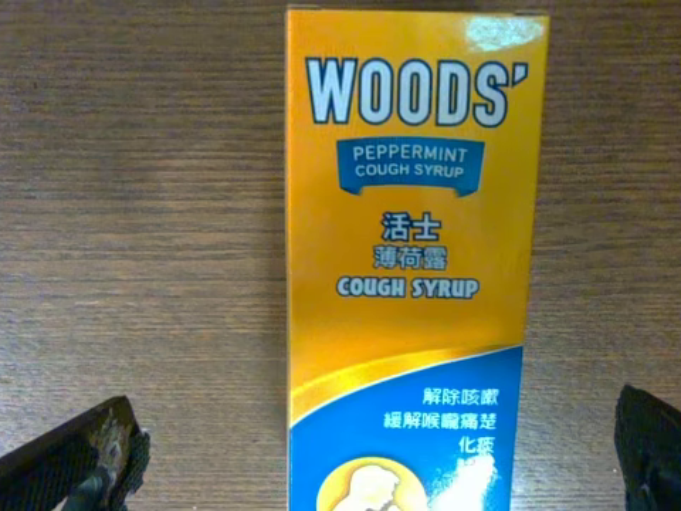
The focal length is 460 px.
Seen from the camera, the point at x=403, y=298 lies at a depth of 10.3 centimetres.
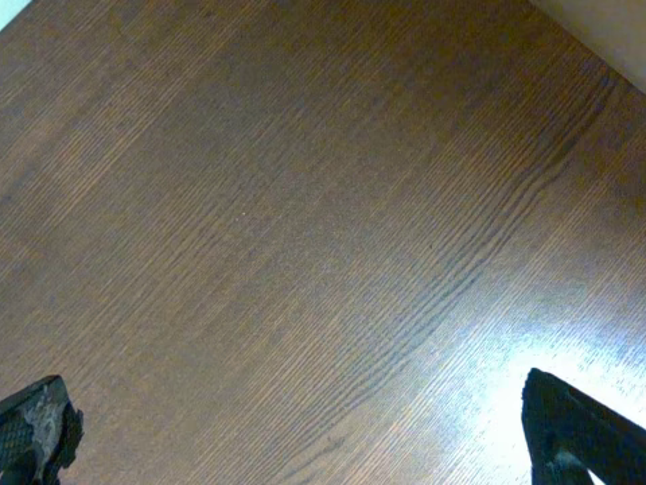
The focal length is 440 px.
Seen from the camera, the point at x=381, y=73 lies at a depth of 36.5 centimetres.
